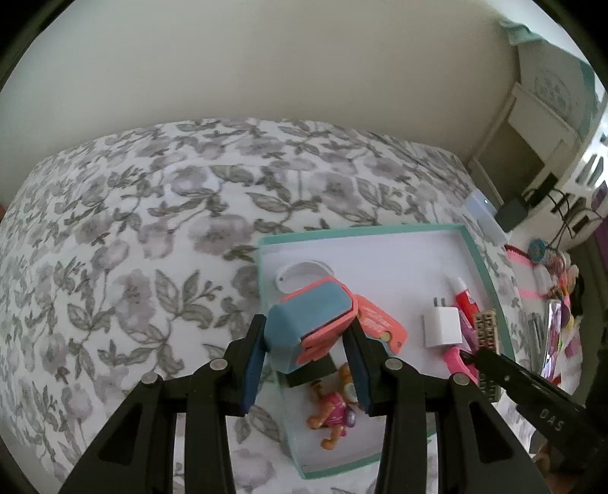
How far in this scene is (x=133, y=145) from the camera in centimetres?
33.5

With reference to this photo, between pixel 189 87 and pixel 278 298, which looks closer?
pixel 278 298

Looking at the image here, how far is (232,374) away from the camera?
0.249 ft

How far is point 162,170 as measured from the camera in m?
0.299

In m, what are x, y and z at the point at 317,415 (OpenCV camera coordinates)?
(0.012, 0.127, 0.161)

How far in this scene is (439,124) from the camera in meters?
0.420

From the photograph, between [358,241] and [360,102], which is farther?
[360,102]

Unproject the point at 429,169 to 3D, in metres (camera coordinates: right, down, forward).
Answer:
(0.250, -0.180, 0.386)

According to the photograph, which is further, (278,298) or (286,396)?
(278,298)

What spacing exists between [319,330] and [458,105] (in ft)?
1.973

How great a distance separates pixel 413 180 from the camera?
355mm

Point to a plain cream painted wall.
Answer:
[266, 57]

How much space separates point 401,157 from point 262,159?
0.858 ft

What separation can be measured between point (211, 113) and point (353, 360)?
1.697 feet

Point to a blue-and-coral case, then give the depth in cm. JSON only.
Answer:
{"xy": [310, 317], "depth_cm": 9.9}

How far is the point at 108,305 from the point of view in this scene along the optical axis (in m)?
0.198

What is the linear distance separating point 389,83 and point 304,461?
61.1cm

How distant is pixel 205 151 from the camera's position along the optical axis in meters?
0.330

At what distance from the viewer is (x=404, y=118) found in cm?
41.9
